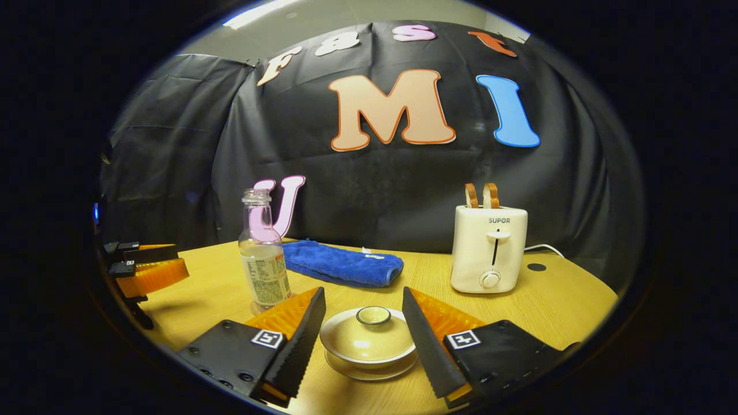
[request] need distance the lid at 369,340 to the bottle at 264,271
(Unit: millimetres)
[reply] 160 mm
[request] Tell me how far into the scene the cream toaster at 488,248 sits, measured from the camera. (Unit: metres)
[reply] 0.247 m
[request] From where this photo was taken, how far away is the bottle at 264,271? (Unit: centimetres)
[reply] 19.7 cm
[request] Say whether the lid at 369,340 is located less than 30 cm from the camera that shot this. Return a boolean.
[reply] true
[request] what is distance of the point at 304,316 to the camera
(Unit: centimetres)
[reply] 9.0 cm
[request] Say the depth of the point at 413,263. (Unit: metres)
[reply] 0.481 m
